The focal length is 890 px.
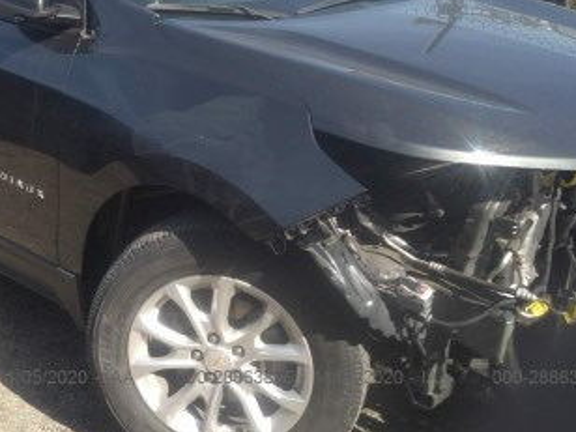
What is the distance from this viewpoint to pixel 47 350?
3.24 meters

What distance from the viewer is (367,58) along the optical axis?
2.44m

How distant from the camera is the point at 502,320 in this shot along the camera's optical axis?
2279 millimetres

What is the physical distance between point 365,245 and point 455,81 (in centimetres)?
49

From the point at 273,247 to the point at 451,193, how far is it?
18.6 inches

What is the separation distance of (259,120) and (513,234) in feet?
2.30

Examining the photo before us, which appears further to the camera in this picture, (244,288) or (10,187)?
(10,187)

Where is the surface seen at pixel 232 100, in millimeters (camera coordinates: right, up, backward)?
(-145, 306, -2340)

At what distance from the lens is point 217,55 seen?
95.3 inches

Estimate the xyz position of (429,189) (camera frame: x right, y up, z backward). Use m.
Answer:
(0.35, 0.07, -2.32)

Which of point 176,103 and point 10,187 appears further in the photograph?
point 10,187

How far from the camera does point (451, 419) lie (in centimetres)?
296

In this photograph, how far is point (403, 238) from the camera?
2415 millimetres

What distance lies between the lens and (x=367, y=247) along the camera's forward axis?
7.73 feet

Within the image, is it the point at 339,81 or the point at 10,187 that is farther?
the point at 10,187

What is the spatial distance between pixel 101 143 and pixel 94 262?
1.51 feet

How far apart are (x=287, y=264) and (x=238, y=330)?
256 mm

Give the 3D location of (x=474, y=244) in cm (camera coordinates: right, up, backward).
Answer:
(46, -7, -233)

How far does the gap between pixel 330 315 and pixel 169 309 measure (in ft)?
1.60

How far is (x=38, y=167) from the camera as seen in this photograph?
2731 millimetres

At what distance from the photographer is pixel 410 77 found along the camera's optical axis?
2.36 meters
